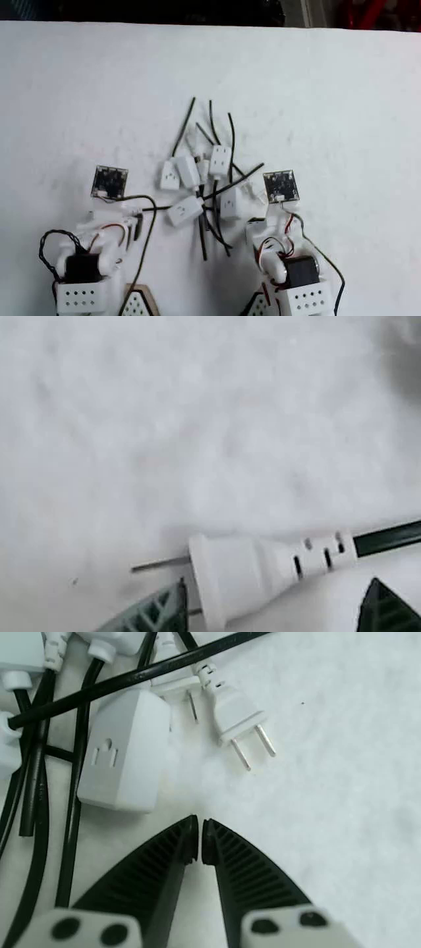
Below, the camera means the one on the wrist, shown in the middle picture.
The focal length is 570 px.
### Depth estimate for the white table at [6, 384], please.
5.5 in.

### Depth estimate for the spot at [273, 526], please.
5.1 in.

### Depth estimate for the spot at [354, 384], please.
5.2 in.

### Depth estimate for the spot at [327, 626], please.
4.9 in.

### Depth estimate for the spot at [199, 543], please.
4.9 in.

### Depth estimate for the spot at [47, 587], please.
5.2 in.

